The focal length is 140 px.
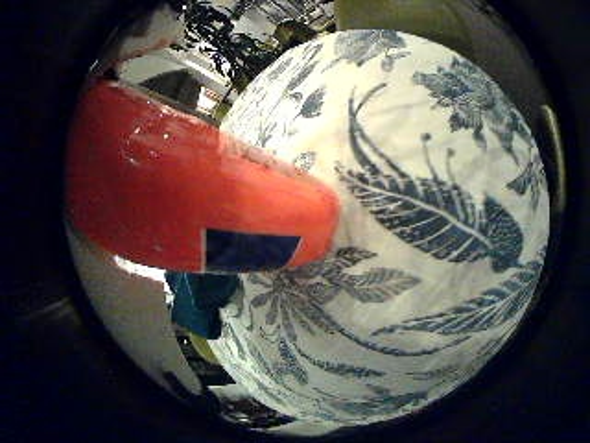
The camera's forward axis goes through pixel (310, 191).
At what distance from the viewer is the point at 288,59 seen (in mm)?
210

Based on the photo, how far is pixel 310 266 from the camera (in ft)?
0.247

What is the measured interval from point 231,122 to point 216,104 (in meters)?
4.955

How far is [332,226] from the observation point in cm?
6.9

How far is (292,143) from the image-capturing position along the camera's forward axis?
11.7 centimetres

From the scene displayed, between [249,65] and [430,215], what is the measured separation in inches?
67.05

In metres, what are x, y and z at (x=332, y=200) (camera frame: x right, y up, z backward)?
(0.009, -0.008, -0.071)

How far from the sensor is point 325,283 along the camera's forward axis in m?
0.067

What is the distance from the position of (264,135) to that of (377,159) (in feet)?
0.451

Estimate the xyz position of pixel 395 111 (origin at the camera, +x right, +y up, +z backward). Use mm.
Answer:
(46, 42, -67)

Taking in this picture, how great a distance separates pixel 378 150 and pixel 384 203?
0.028m

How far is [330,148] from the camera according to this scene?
8.9cm

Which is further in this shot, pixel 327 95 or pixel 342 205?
pixel 327 95

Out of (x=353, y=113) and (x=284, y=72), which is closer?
(x=353, y=113)

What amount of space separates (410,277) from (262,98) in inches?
11.45

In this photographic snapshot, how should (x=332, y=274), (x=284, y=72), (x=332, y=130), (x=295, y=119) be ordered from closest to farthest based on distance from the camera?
(x=332, y=274) < (x=332, y=130) < (x=295, y=119) < (x=284, y=72)

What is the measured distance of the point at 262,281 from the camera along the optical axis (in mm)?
98

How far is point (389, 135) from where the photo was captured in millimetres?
66

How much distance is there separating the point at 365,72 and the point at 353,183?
0.091 m

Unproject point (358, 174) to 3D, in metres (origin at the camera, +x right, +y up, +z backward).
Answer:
(0.024, 0.006, -0.073)

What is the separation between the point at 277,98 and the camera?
17.0 cm

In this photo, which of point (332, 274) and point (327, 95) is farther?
point (327, 95)

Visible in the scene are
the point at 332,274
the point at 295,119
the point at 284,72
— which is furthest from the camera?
the point at 284,72
